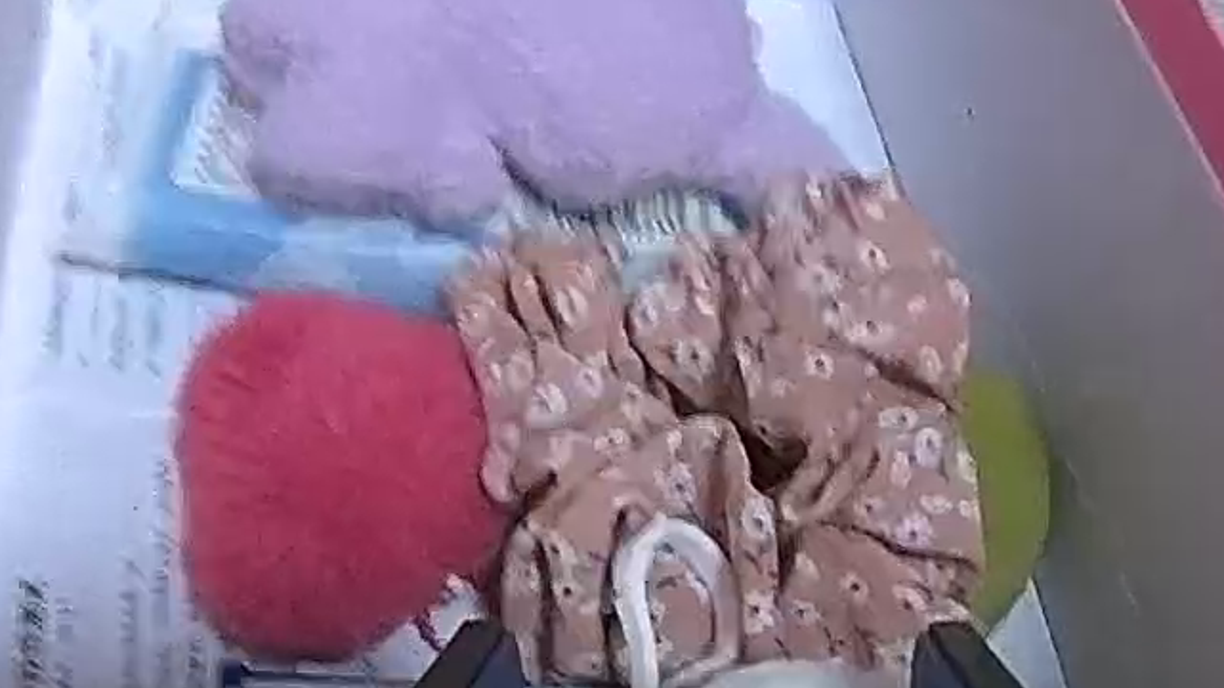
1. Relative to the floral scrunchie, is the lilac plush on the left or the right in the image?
Left
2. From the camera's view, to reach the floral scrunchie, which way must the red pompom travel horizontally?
Right
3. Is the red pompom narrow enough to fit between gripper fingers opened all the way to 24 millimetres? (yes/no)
No
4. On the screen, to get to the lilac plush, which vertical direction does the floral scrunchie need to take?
Up
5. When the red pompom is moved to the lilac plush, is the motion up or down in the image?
Up
